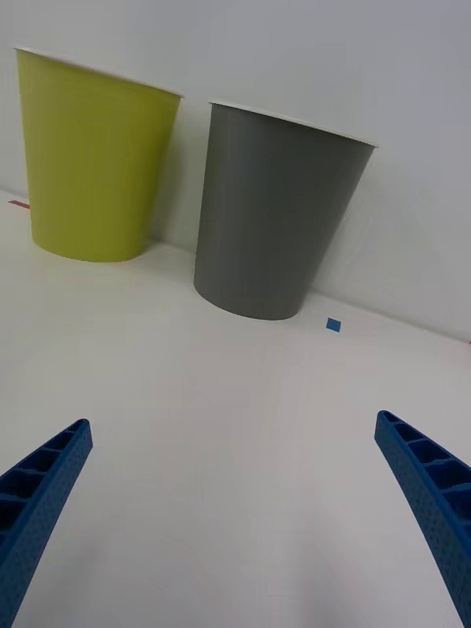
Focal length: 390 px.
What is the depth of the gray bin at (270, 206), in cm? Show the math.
Physical size ≈ 22.9 cm
Opposite edges: (243, 315), (294, 121)
Size in the image = sqrt((294 - 243)^2 + (315 - 121)^2) = 201 px
Distance = focal length * physical size / size in the image = 390 * 22.9 / 201 = 44.4 cm
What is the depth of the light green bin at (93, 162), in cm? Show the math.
Physical size ≈ 23.1 cm
Opposite edges: (55, 253), (99, 72)
Size in the image = sqrt((99 - 55)^2 + (253 - 72)^2) = 186 px
Distance = focal length * physical size / size in the image = 390 * 23.1 / 186 = 48.4 cm
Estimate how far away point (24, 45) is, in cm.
59.0
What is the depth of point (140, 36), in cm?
54.4
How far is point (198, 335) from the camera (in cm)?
42.5
